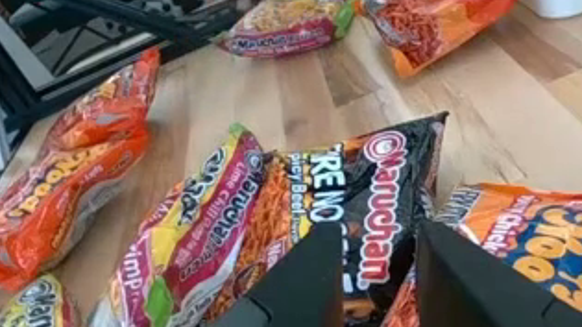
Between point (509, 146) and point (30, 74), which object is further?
point (30, 74)

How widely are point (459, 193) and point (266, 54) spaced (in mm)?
339

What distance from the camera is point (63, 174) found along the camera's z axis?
49.7 cm

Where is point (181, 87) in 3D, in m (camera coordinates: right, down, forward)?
(-0.106, -0.075, 0.592)

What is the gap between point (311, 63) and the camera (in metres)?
0.505

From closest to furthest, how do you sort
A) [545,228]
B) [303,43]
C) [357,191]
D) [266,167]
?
[545,228], [357,191], [266,167], [303,43]

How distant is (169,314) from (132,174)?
0.253 m

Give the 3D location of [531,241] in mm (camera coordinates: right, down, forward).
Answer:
(95, 31, 231)

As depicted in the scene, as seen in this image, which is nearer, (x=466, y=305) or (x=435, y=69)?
(x=466, y=305)

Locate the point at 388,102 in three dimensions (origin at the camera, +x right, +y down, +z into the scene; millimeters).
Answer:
(68, -42, 409)

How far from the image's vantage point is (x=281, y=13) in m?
0.607

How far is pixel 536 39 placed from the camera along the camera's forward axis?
1.293 feet

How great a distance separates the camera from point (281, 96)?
0.476 metres

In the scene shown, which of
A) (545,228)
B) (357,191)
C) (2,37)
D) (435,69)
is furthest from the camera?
(2,37)

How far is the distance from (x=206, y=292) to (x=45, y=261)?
0.198 metres

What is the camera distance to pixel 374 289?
0.256 metres

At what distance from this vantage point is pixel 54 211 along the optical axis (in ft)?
1.490

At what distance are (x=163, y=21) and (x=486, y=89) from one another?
474 mm

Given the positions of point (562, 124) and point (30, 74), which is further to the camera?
point (30, 74)

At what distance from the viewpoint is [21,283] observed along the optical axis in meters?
0.438

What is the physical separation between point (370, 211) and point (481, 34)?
0.696 feet

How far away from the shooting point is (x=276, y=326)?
0.229 feet

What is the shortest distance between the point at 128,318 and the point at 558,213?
0.197m
